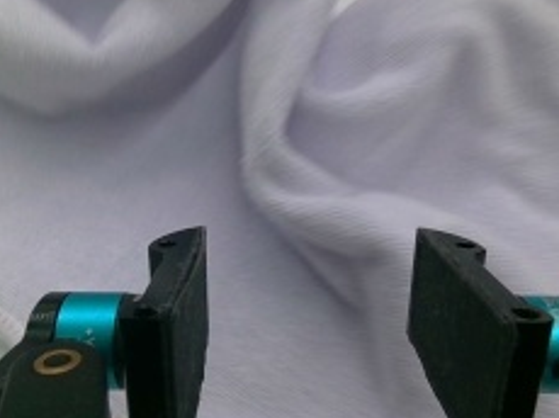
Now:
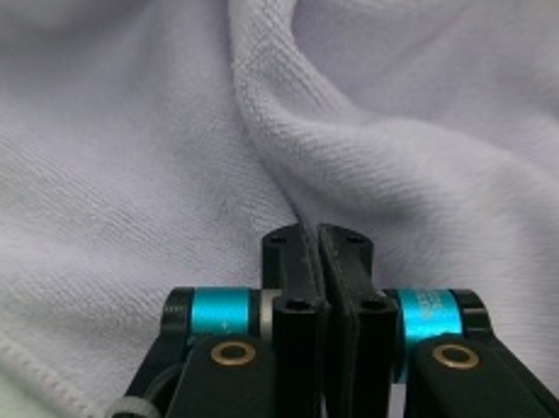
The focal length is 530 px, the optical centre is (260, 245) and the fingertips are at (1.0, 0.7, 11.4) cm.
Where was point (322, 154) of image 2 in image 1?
[316, 218]
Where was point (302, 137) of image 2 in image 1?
[299, 206]
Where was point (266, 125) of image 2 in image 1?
[269, 201]
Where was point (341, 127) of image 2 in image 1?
[330, 198]
